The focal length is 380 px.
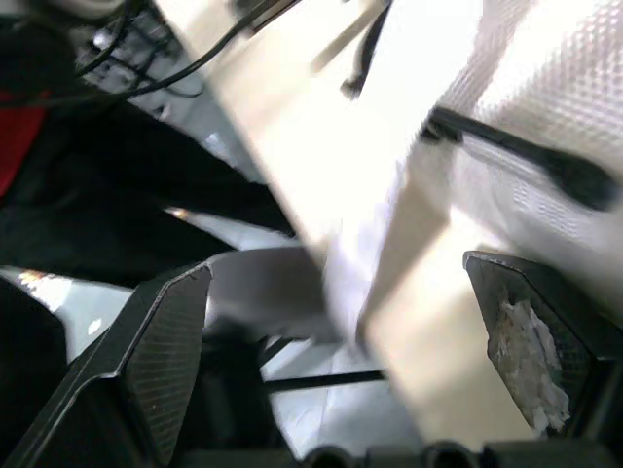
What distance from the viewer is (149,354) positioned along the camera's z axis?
67mm

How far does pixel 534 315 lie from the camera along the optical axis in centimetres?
7.1

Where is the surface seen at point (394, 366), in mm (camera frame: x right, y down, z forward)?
(23, 37, 109)

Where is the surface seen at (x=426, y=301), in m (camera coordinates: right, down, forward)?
(0.032, 0.019, 0.109)

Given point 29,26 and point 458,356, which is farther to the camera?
point 29,26

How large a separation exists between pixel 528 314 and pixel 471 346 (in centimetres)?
2.9

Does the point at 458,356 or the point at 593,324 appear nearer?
the point at 593,324

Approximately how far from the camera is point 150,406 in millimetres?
65

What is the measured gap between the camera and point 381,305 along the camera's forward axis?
4.61 inches

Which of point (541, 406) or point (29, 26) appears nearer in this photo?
point (541, 406)

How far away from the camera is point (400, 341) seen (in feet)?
0.360

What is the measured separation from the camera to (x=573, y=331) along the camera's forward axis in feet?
0.202

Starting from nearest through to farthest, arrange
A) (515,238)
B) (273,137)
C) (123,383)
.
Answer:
(123,383)
(515,238)
(273,137)

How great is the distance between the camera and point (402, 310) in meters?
0.112

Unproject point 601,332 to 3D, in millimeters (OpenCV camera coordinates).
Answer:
(47, 16, 61)

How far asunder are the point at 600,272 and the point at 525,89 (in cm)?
4.1

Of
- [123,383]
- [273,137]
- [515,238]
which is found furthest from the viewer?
[273,137]

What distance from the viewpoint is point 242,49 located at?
0.786 ft

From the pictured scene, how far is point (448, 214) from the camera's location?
113mm

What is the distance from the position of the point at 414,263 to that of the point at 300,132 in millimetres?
89

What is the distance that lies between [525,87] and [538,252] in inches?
1.58

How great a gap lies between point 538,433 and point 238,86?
216 mm

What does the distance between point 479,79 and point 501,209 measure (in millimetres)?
32
